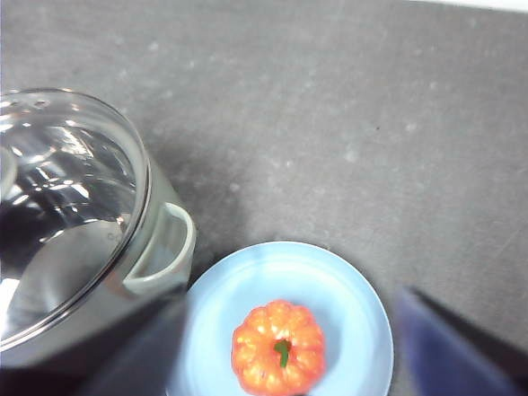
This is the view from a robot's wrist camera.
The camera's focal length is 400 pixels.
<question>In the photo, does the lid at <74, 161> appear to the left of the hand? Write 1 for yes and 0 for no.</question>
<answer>1</answer>
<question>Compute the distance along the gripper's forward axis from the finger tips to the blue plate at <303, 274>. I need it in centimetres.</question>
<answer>23.8 centimetres from the fingertips.</answer>
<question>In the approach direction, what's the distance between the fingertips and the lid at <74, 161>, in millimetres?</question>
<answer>259 millimetres forward.</answer>
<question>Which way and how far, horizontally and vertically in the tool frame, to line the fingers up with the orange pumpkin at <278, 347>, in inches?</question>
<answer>The gripper should go 0.5 inches to the left and 5.4 inches down.</answer>
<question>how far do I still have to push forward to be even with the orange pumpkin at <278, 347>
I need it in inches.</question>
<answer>I'd say 5.5 inches.</answer>
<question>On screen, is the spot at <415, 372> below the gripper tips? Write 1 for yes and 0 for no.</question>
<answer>1.</answer>
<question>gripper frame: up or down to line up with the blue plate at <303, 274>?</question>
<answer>In the gripper's frame, the vertical direction toward the blue plate at <303, 274> is down.</answer>
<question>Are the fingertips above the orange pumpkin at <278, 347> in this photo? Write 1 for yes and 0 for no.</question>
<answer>1.</answer>
